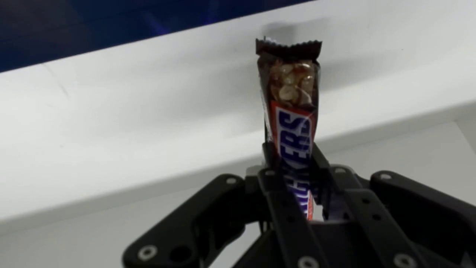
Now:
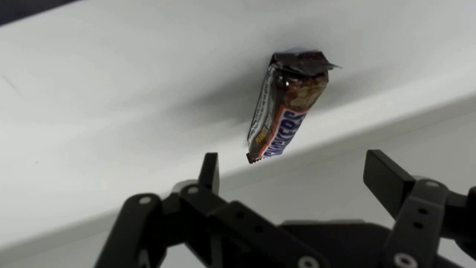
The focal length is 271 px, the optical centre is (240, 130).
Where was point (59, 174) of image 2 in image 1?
[76, 157]
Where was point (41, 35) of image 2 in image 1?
[95, 61]
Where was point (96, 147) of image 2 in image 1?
[111, 137]
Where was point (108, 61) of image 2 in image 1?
[134, 78]
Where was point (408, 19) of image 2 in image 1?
[355, 61]
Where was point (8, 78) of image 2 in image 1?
[63, 86]
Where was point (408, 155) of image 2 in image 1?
[369, 161]
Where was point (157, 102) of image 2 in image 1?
[164, 107]
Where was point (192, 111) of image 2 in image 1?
[189, 115]
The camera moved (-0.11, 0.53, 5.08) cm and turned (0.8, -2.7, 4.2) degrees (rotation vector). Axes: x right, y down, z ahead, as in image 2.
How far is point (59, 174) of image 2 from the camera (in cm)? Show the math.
Match in image 1: (76, 157)
Lens distortion: small
Corrected for the turn = (76, 157) rotated by (-0.8, 2.7, -4.2) degrees = (95, 171)
Shift in x = 95 - 59 = 36 px
Pixels from centre = 95 - 240 = -145 px
Depth = (focal length × move right - pixels from centre × move ahead) / shift = (271 × (-0.11) - (-145) × 5.08) / 36 = (-29.81 - (-736.6)) / 36 = 706.79 / 36 = 19.6 cm
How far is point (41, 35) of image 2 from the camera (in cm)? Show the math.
Match in image 1: (95, 61)
Lens distortion: small
Corrected for the turn = (95, 61) rotated by (-0.8, 2.7, -4.2) degrees = (107, 77)
Shift in x = 107 - 41 = 66 px
Pixels from centre = 107 - 240 = -133 px
Depth = (focal length × move right - pixels from centre × move ahead) / shift = (271 × (-0.11) - (-133) × 5.08) / 66 = (-29.81 - (-675.64)) / 66 = 645.83 / 66 = 9.8 cm
